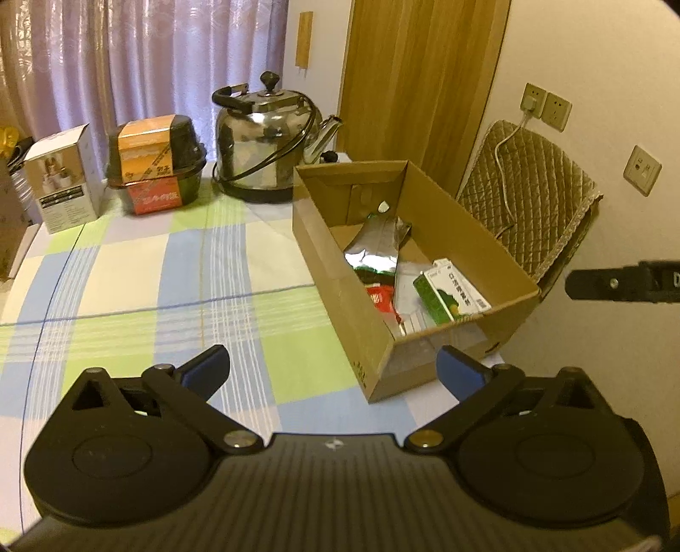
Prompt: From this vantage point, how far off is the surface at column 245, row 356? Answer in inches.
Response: 14.6 in.

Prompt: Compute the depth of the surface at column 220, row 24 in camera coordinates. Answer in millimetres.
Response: 1034 mm.

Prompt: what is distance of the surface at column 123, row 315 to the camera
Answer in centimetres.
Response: 38.3 cm.

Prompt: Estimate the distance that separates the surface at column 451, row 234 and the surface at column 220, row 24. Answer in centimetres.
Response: 138.2 cm.

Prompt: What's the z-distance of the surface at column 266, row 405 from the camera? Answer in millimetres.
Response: 327 mm.

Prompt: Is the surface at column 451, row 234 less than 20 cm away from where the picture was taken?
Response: No.

